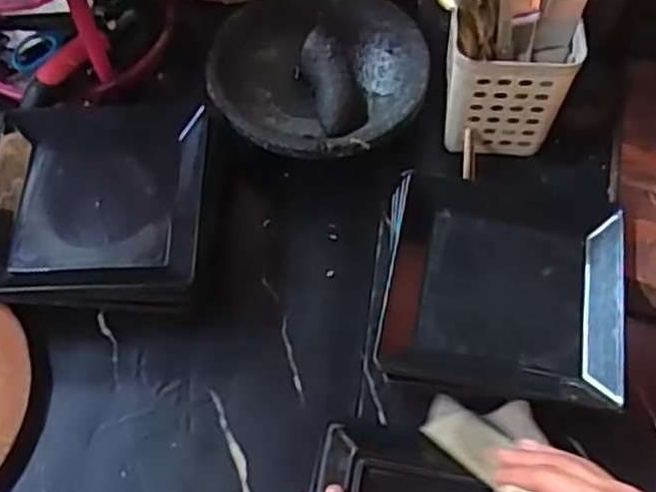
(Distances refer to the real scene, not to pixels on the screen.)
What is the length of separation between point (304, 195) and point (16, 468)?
349 millimetres

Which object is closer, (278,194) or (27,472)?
(27,472)

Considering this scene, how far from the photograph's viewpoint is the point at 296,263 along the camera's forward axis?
0.662 metres

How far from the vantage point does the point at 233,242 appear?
676 millimetres

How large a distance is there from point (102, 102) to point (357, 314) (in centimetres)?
36.7

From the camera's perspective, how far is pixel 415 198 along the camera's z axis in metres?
0.652

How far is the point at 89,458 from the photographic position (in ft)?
1.867

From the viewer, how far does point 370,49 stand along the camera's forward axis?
744 mm

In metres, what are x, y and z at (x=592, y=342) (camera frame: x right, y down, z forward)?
(0.217, 0.079, 0.581)

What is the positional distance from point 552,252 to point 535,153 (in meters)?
0.124

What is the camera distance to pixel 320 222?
0.684m

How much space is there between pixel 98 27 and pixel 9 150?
0.489 ft

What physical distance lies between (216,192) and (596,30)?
42.8 centimetres

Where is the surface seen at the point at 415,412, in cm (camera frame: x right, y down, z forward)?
(7.2, 13.8, 58.5)

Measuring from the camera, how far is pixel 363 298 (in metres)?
0.638

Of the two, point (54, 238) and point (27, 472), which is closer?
point (27, 472)

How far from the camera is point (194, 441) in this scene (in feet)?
1.888

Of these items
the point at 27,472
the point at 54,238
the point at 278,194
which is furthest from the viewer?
the point at 278,194

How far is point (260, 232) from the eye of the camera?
0.680 metres

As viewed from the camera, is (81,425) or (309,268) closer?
(81,425)

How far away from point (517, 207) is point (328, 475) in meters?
0.303

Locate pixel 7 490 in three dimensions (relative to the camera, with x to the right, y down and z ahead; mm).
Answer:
(-250, 191, 552)

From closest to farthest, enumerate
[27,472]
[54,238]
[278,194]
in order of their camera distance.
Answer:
[27,472], [54,238], [278,194]
